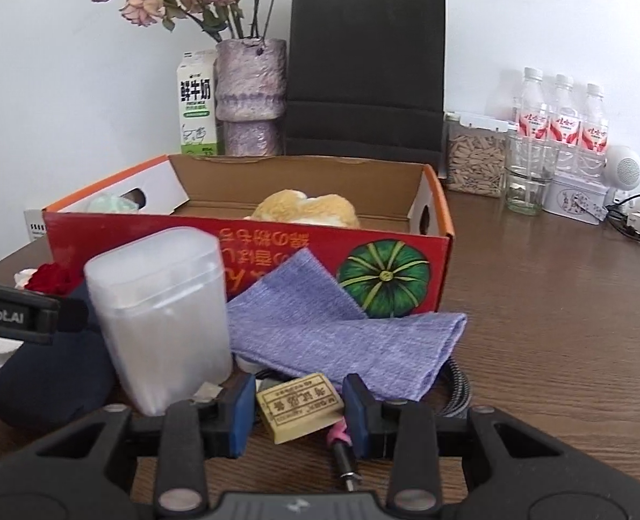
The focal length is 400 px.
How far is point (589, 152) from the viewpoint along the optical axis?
562mm

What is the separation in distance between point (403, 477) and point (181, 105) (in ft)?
2.474

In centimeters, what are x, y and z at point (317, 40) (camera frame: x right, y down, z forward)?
(0.0, -35.5, 57.7)

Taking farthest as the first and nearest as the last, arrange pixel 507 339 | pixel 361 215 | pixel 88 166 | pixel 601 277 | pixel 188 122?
pixel 88 166
pixel 188 122
pixel 361 215
pixel 601 277
pixel 507 339

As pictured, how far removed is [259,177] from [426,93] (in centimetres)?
29.1

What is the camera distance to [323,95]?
608 millimetres

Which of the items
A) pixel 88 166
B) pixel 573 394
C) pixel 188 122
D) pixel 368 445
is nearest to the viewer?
pixel 368 445

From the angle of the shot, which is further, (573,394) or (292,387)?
(573,394)

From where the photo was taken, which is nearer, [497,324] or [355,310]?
[355,310]

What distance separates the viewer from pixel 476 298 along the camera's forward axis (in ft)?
1.020

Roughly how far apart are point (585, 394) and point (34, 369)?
0.329 metres

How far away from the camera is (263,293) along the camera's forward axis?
0.861 ft

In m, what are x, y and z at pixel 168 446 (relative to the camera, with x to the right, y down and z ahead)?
(-0.029, 0.036, 0.068)

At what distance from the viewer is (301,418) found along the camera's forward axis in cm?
13.0

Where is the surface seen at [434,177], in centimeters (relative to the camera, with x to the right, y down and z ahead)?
(11.1, -8.1, 37.2)

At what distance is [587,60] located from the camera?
534 mm

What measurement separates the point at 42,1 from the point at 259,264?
115.9 cm

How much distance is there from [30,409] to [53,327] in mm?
48

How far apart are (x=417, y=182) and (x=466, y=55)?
0.354 m

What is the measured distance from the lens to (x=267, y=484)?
15.6cm

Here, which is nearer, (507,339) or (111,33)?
(507,339)

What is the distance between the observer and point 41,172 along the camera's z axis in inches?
39.07

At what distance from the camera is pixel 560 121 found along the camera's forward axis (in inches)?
22.13
